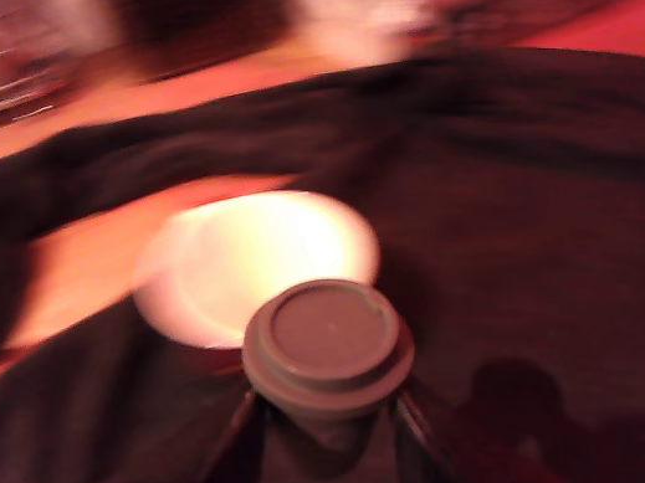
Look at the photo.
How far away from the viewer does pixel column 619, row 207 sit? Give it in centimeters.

33.7 centimeters

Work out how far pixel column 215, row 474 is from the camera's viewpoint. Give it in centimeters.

8.5 centimeters

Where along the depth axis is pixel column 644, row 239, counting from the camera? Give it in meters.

0.319 meters

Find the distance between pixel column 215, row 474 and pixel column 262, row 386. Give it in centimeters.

2.1 centimeters

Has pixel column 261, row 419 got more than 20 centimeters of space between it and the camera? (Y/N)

N

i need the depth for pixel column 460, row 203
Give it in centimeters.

34.6 centimeters

